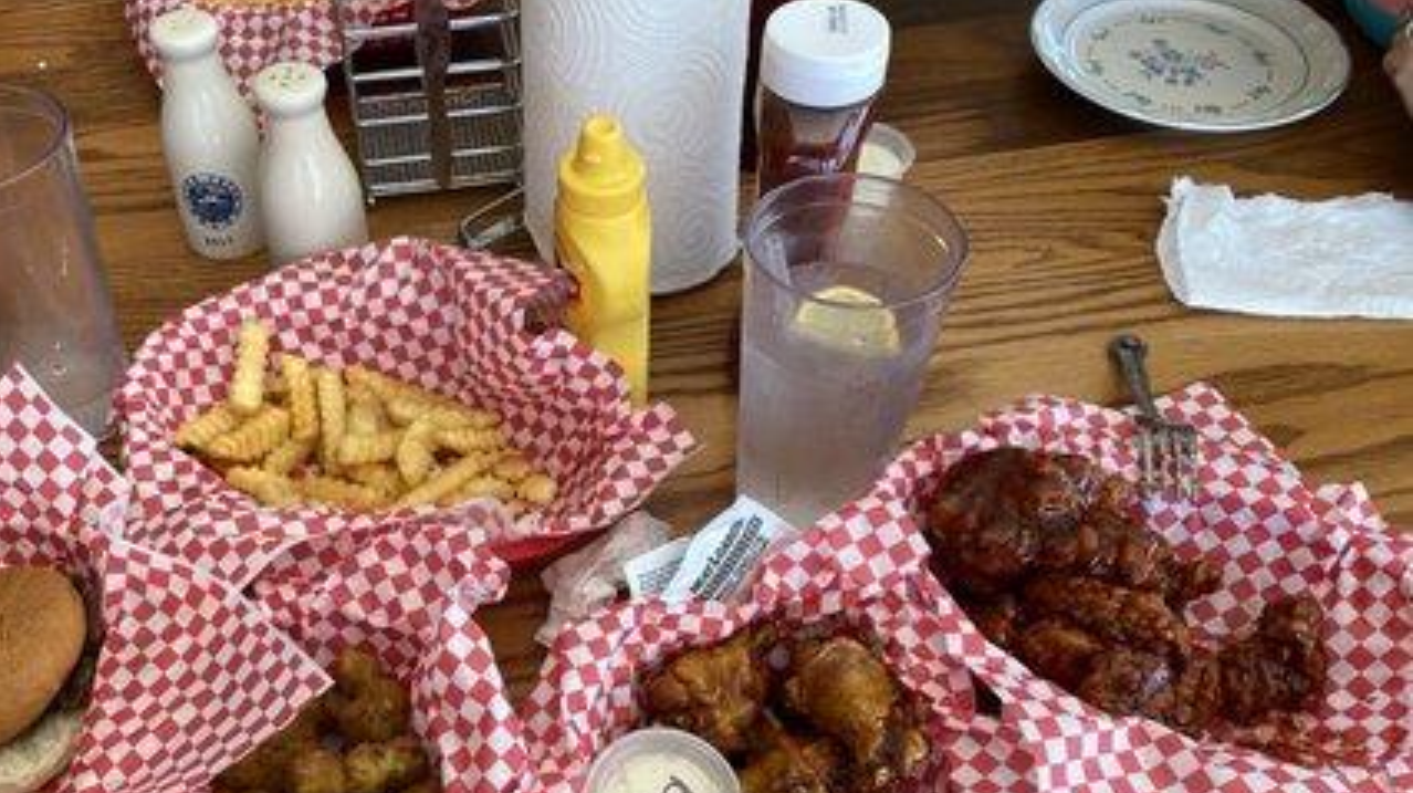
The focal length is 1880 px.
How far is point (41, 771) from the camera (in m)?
0.734
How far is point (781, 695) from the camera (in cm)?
73.0
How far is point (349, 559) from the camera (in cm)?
76.8
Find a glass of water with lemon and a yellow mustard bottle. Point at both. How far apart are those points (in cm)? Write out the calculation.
Glass of water with lemon: at (837, 333), depth ~ 75.9 cm
Yellow mustard bottle: at (608, 247), depth ~ 78.8 cm
Gap in the image plane ~ 10.0 cm
Depth gap = 78.8 - 75.9 = 2.9 cm
Distance = sqrt(gap in the image plane**2 + depth gap**2) = sqrt(10.0**2 + 2.9**2) = 10.4 cm
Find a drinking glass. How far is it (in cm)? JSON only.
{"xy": [8, 237], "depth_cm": 82.0}
